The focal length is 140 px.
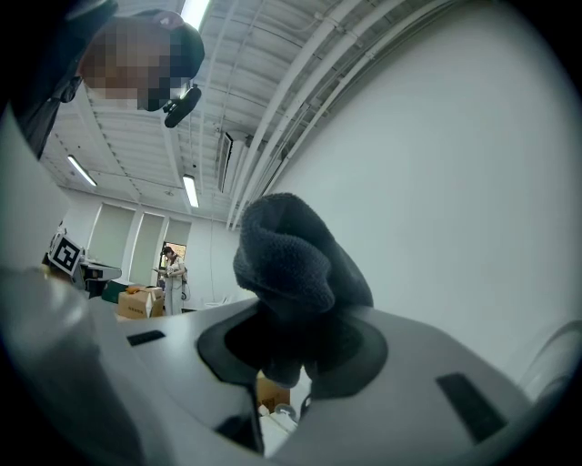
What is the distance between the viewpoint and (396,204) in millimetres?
479

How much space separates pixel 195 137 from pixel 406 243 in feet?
7.97

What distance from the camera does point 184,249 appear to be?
10.593 ft

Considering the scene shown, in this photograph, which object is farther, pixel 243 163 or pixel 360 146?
pixel 243 163

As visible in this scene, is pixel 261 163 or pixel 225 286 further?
pixel 225 286

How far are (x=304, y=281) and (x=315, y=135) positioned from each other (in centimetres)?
147.9

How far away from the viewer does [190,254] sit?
3.24m

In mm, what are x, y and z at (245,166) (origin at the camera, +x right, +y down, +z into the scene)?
(-607, -796, 1594)

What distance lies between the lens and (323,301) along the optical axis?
0.227 feet

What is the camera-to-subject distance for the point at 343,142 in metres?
0.82

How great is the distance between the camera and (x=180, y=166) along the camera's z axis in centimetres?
180.7

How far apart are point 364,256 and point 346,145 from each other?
2.342 ft

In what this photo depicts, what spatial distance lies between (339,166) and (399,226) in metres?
0.55

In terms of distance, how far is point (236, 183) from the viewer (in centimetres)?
201.7

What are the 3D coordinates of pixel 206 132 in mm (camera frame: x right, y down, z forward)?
(-1140, -1266, 1401)

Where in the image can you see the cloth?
(293, 259)

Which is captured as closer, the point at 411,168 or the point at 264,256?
the point at 264,256

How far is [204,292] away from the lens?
311.9cm
